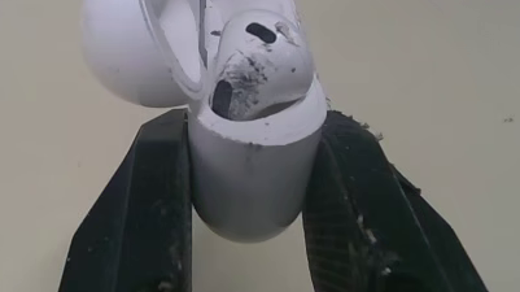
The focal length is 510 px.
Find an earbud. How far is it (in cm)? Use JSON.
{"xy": [263, 66], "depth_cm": 6.9}
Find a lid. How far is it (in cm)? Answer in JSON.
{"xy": [143, 11], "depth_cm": 6.5}
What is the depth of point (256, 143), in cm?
6.8
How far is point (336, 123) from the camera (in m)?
0.077
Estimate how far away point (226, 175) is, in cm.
7.2
